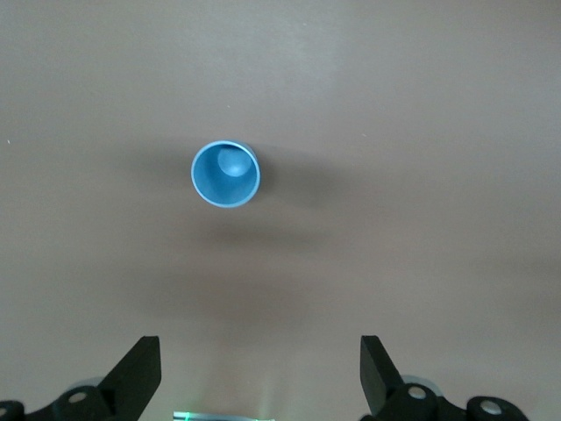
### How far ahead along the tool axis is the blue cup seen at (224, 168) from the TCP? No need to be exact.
About 34 cm along the axis.

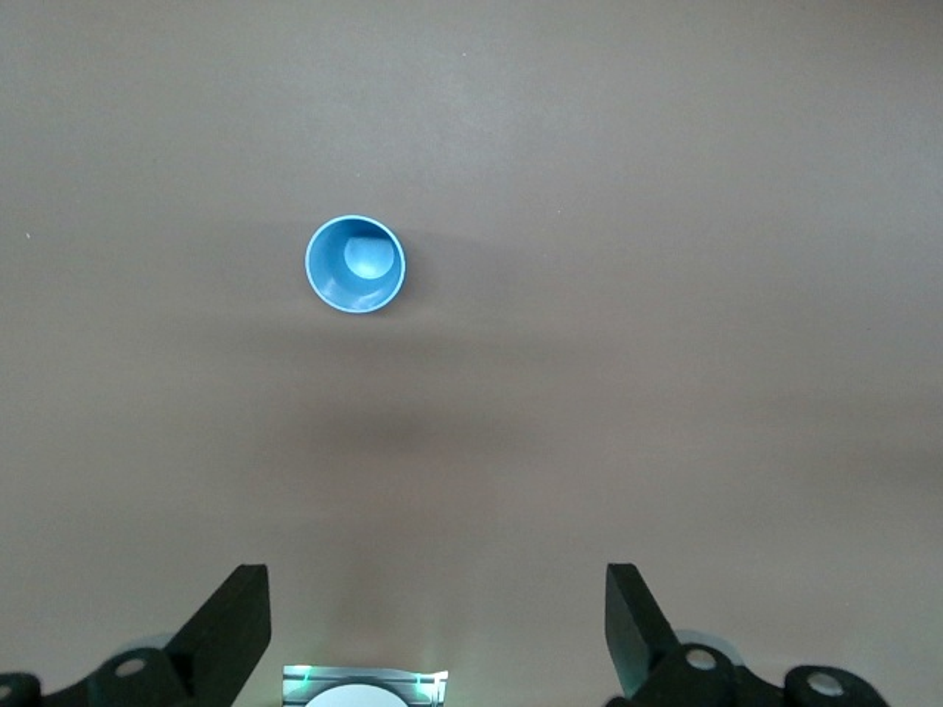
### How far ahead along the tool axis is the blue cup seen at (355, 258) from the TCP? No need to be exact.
About 41 cm along the axis.

